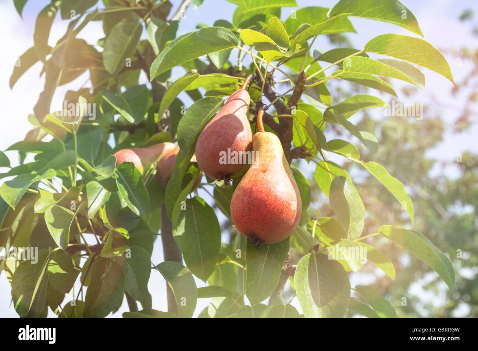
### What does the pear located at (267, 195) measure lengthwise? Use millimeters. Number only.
101

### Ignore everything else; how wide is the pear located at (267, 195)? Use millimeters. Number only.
55

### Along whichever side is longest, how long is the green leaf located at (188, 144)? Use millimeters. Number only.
118

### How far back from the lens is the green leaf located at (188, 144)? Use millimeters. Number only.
582

